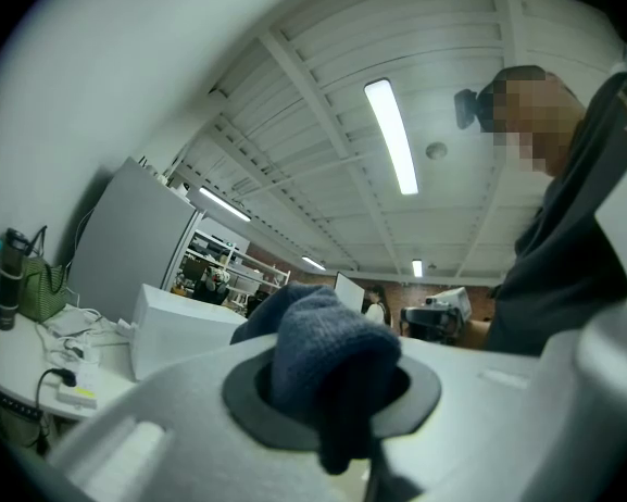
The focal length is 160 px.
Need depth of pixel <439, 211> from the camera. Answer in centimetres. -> I'd say 208.9 centimetres.
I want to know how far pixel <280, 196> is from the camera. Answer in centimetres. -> It's roughly 277.6 centimetres from the lens.
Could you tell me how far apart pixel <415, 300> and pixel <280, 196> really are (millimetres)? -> approx 4374 millimetres
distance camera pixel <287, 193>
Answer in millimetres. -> About 2876 millimetres from the camera.
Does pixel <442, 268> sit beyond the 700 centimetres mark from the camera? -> no
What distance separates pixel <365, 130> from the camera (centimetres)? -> It's about 145.1 centimetres away.
